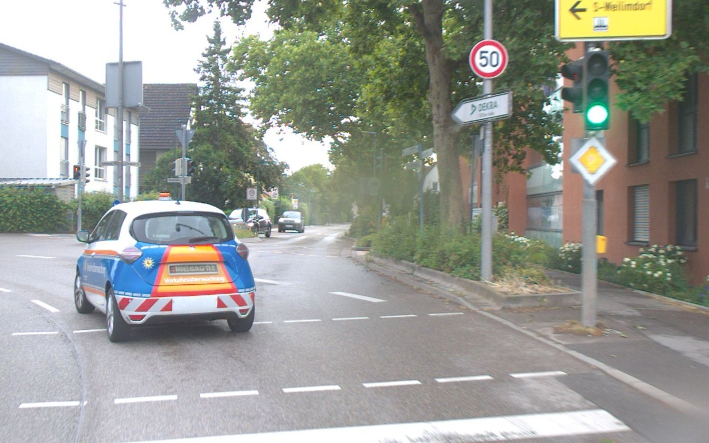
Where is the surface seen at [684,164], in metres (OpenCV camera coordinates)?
(7.70, -1.27, 19.41)

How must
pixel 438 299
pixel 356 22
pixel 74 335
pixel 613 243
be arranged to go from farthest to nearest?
pixel 613 243
pixel 356 22
pixel 438 299
pixel 74 335

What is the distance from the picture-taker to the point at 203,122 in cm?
6541

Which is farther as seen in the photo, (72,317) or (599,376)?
(72,317)

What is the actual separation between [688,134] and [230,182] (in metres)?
45.3

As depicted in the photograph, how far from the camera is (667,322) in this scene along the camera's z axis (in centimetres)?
1004

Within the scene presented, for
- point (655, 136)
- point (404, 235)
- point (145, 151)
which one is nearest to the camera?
point (404, 235)

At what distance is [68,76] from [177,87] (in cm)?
2589

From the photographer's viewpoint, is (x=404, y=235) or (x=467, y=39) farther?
(x=404, y=235)

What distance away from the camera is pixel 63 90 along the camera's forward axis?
4359cm

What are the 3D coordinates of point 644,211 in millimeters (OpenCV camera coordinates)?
(7982, -266, 22835)

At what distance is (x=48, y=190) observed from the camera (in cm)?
3734

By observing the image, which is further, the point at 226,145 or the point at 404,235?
the point at 226,145

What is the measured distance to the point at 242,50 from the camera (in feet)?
155

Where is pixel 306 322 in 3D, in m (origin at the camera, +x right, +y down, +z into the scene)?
(-0.61, 1.23, 10.41)

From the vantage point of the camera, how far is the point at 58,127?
43.0 m

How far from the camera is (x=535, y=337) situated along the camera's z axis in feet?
30.3

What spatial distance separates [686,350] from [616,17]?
3.66 meters

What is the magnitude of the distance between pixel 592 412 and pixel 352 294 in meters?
7.55

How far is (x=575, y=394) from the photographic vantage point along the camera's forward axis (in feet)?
21.6

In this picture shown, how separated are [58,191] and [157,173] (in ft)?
81.2

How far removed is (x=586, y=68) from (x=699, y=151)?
9.92 meters

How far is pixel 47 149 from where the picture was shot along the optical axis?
4170 centimetres
